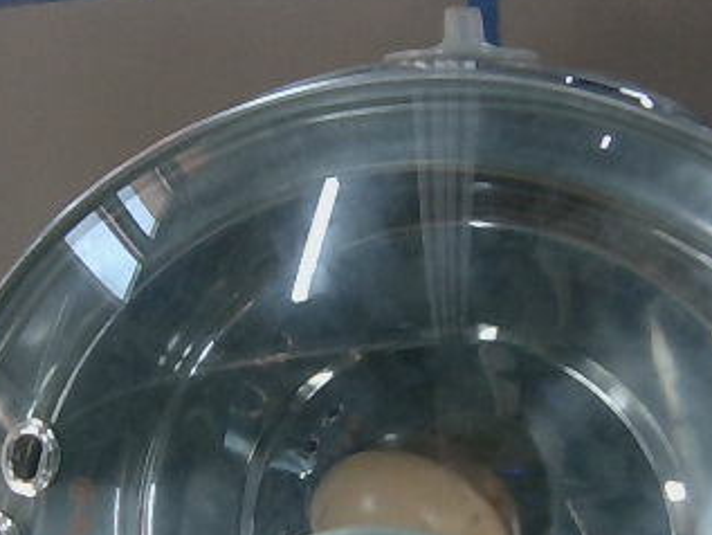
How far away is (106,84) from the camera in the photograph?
1.215ft

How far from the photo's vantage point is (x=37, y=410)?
239mm

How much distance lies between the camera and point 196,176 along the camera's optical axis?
227 mm

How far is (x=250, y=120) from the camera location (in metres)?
0.22

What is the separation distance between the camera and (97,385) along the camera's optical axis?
0.24 m

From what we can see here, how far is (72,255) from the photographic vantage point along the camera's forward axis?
0.753 feet

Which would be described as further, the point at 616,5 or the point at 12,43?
the point at 12,43

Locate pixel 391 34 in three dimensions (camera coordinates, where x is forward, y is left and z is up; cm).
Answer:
(34.9, -1.2, 7.6)

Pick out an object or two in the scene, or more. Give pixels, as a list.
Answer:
- glass (412, 500)

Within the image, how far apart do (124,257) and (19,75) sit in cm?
17.3

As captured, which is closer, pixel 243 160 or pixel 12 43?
pixel 243 160

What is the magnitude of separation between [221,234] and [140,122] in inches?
5.74

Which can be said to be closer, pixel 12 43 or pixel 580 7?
pixel 580 7

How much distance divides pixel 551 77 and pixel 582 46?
0.14m

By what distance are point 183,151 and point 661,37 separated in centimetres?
17.7

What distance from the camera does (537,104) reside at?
0.21 metres

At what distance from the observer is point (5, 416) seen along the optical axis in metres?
0.24

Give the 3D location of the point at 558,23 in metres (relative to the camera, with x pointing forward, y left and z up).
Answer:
(0.338, -0.064, 0.077)
